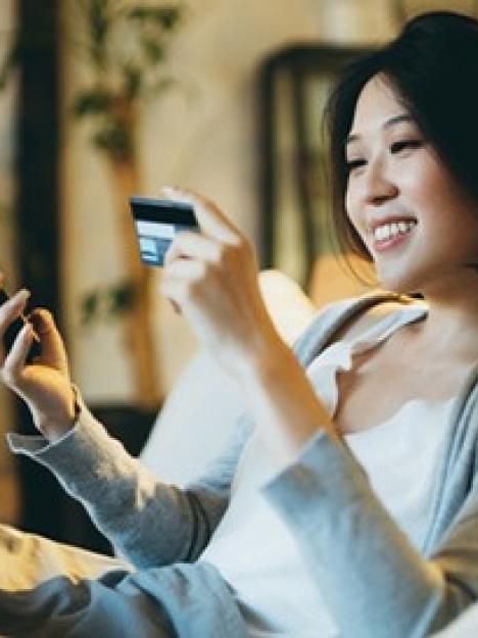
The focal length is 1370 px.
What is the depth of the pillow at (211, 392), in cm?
165.7
